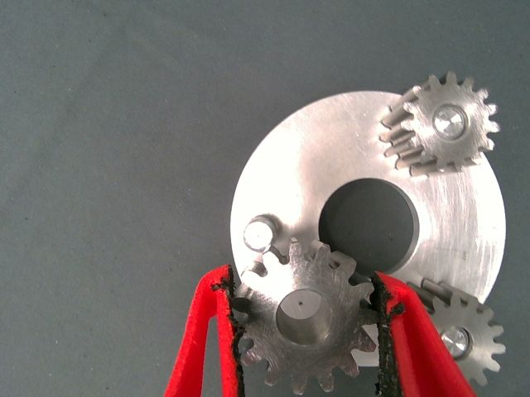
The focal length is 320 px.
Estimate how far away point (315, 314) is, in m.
0.09
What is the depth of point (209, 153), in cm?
16.4
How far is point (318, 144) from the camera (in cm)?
15.7
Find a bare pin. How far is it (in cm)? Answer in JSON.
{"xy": [259, 233], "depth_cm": 13.2}
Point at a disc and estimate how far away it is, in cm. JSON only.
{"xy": [464, 215], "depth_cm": 15.8}
